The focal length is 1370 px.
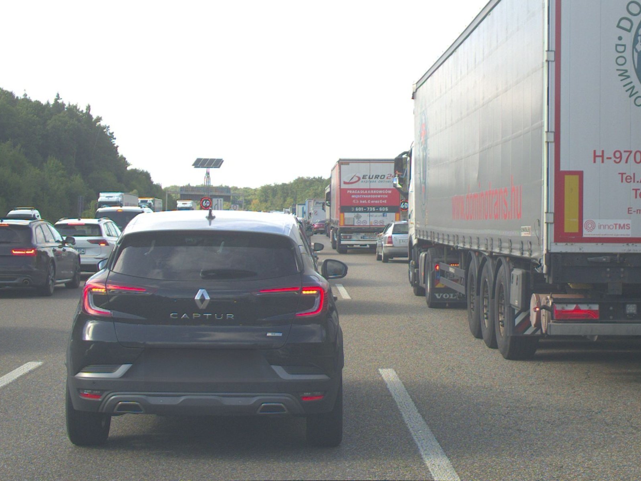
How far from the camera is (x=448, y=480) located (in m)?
8.11

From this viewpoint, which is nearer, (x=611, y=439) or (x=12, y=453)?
(x=12, y=453)

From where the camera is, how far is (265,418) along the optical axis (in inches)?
329

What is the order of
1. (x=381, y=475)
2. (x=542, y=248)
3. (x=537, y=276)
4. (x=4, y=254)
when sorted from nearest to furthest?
(x=381, y=475)
(x=542, y=248)
(x=537, y=276)
(x=4, y=254)

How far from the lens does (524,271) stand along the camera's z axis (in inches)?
562

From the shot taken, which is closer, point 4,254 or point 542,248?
point 542,248

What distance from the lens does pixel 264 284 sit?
8.47 m

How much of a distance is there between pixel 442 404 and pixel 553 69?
300 cm

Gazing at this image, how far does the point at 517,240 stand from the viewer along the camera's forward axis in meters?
14.2

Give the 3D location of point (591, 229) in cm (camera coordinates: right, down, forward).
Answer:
(230, -10, 1164)

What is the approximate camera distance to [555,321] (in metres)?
12.3

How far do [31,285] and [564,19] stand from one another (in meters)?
15.7

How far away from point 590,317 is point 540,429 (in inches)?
67.0

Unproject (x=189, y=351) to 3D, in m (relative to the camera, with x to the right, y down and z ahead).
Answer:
(-0.80, 0.67, 8.36)

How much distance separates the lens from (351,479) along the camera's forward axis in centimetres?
806

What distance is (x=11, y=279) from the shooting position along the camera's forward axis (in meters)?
24.8

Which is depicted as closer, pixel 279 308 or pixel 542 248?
pixel 279 308

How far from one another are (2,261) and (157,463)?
55.9 ft

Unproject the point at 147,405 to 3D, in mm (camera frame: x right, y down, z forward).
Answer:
(-1044, 994, 8313)

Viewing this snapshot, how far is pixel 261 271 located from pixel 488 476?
1.87 meters

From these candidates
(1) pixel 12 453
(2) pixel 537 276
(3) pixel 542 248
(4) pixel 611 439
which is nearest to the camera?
(1) pixel 12 453

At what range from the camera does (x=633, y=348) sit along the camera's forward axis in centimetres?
1627

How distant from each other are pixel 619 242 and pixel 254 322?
174 inches
